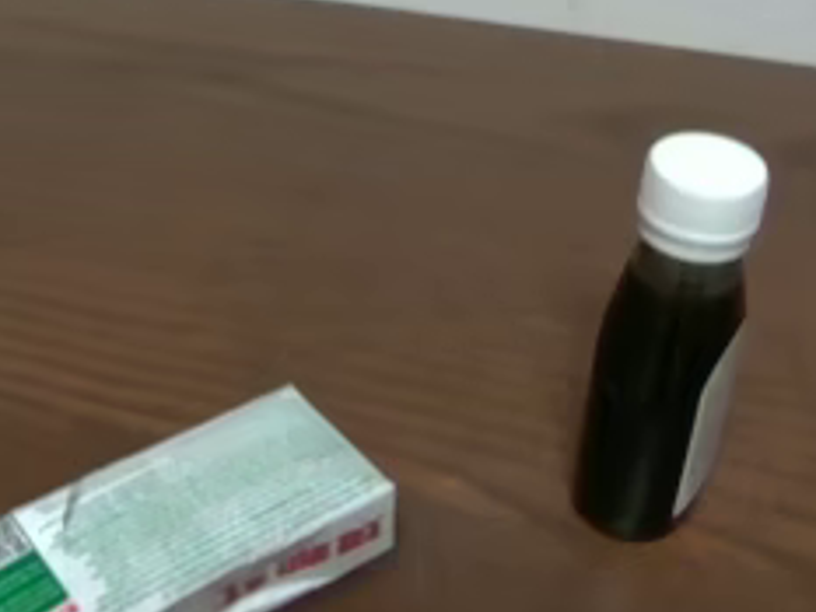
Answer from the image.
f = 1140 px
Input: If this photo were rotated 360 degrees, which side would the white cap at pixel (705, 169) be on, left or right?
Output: right
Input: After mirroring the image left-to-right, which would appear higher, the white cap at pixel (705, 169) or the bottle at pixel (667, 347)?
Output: the white cap
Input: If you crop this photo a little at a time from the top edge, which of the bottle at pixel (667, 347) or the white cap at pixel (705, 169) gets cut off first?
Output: the white cap
